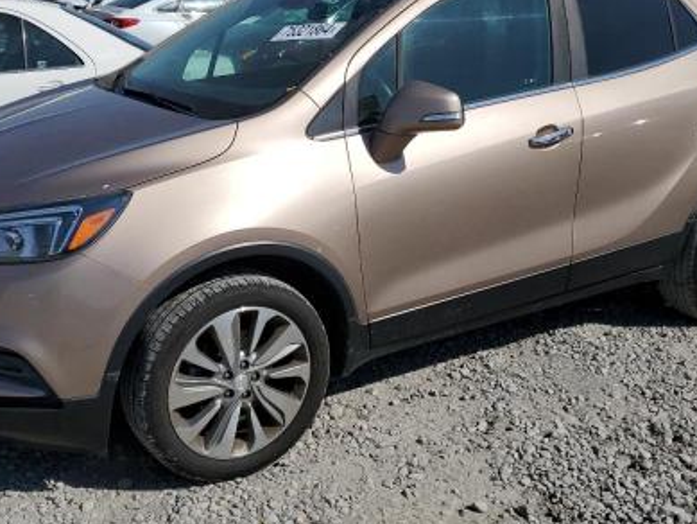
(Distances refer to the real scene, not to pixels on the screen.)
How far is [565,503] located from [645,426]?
681 mm

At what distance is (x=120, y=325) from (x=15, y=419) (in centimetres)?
46

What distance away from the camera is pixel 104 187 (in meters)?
2.79

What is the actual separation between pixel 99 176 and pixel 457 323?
1530mm

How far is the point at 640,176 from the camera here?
12.8 feet

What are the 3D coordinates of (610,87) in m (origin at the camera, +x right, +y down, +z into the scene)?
(1.11, -0.74, 3.80)

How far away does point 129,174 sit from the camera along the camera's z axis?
283cm

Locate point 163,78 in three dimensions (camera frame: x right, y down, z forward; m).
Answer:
(-0.79, -0.79, 3.76)

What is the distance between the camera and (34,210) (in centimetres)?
276

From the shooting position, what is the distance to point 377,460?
3301mm

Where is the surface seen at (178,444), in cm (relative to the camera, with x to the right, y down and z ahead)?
(-56, 60, 296)

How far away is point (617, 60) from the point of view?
12.7 ft

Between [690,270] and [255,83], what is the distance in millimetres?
2240

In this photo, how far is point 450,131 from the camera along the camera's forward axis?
10.9 feet

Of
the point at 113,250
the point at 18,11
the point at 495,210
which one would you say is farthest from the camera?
the point at 18,11

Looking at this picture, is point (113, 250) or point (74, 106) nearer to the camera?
point (113, 250)

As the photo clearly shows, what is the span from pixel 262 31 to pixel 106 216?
1350mm

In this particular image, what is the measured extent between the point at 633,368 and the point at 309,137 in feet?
6.31

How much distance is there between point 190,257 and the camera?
2815 mm

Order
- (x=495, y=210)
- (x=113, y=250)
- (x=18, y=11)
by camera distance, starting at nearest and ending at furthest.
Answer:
(x=113, y=250) → (x=495, y=210) → (x=18, y=11)

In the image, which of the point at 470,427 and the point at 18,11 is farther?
the point at 18,11

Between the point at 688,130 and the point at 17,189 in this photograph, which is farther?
the point at 688,130

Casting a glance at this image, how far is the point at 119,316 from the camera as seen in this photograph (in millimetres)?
2757
